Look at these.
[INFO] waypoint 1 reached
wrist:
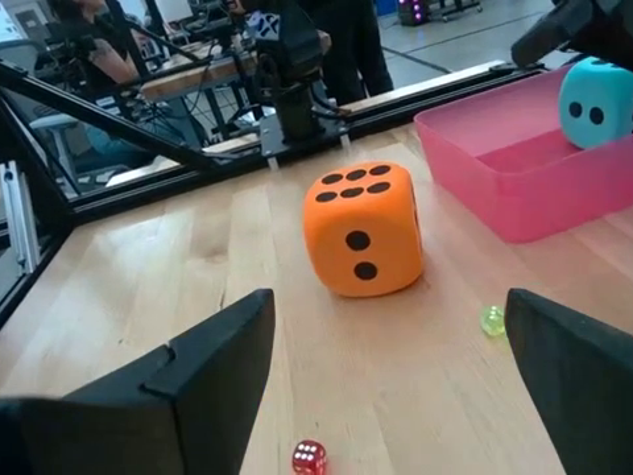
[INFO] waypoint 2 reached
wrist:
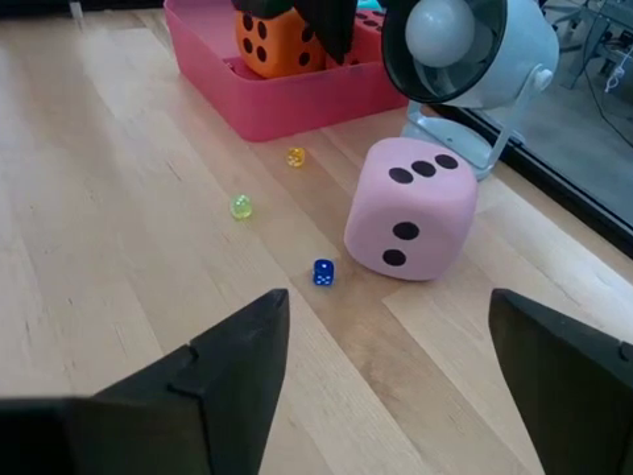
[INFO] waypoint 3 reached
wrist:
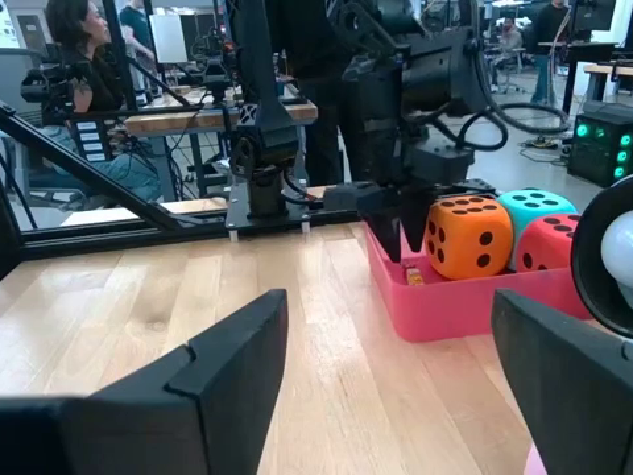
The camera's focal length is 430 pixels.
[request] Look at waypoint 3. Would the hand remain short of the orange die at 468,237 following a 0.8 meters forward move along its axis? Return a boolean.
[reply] false
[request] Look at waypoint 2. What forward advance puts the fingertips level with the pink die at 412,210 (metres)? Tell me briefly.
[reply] Estimated 0.167 meters.
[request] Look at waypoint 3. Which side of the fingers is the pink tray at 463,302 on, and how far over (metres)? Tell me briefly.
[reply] For the pink tray at 463,302: 0.087 meters to the right.
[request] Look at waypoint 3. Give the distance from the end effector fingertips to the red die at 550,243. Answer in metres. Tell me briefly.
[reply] Something like 0.360 meters.
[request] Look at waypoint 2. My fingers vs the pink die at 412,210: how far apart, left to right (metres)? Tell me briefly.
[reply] 0.025 meters to the right or so.
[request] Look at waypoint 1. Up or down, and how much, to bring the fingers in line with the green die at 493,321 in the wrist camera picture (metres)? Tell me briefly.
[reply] Estimate: 0.092 meters down.
